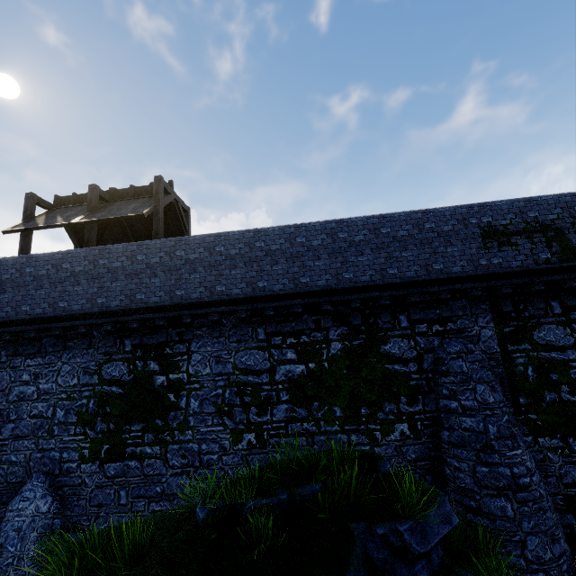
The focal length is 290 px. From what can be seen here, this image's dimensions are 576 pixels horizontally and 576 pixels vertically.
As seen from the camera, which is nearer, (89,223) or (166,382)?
(166,382)

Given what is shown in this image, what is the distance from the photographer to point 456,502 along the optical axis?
316 inches

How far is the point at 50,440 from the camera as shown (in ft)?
33.6

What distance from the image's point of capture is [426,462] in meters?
9.04

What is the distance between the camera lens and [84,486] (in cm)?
981

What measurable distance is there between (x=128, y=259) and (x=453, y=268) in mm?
11626

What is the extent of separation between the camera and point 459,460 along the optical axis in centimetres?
816

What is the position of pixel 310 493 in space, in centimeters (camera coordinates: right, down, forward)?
(46, 414, 580)

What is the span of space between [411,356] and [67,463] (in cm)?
1245

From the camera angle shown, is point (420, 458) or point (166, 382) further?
point (166, 382)

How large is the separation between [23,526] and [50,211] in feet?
40.8

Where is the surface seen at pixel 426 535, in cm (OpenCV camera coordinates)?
(250, 447, 521)

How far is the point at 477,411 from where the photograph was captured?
829 cm

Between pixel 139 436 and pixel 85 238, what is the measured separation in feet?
27.2

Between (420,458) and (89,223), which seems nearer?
(420,458)

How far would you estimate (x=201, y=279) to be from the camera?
1041 centimetres

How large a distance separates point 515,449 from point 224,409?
8606mm

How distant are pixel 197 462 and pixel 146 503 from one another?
83.3 inches

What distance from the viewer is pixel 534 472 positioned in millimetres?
7691

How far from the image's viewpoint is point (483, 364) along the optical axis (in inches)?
352

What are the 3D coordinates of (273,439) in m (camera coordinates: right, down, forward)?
(-0.49, 5.04, 9.57)
